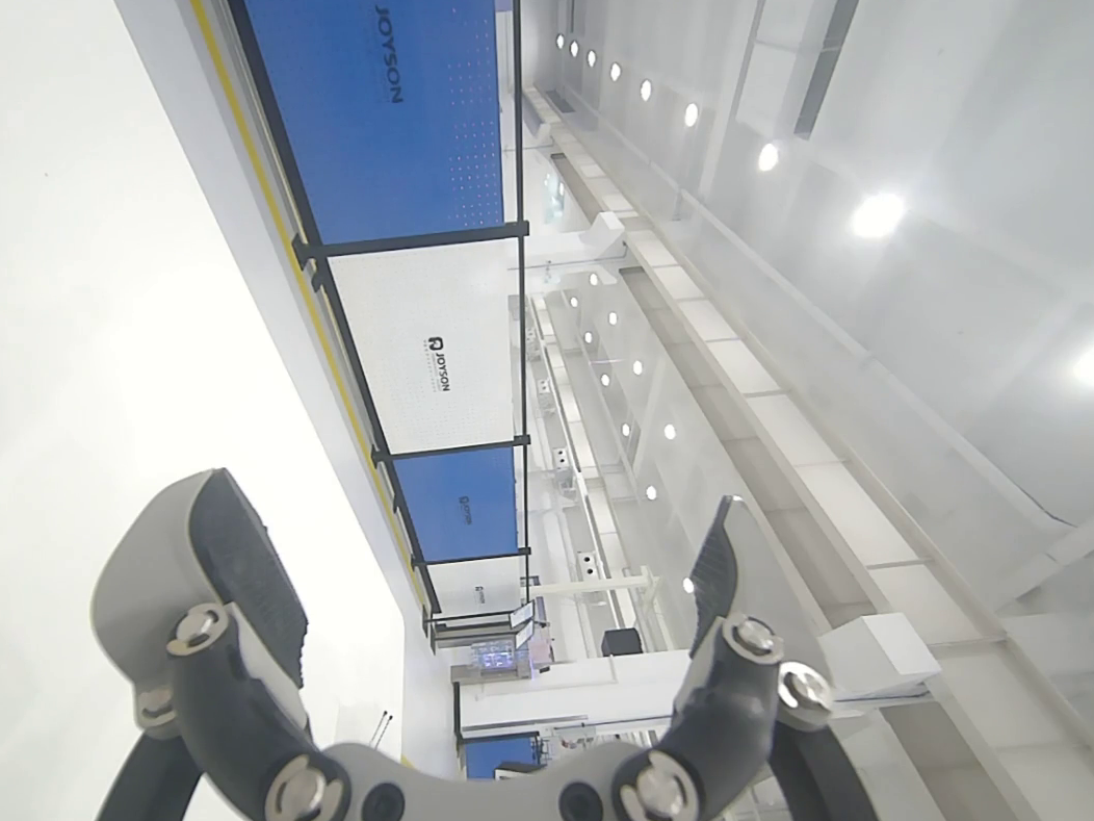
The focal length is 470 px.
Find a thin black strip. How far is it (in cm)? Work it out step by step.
Position in the image: (505, 231)
Edges: (308, 253), (528, 228)
Size in the image = sqrt((528 - 308)^2 + (253 - 228)^2) = 221 px
Real size: about 103.7 cm
Depth = focal length * real size / size in the image = 470 * 103.7 / 221 = 220.5 cm
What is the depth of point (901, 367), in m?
2.889
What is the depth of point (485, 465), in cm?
298.4
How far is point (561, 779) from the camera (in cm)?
6.1
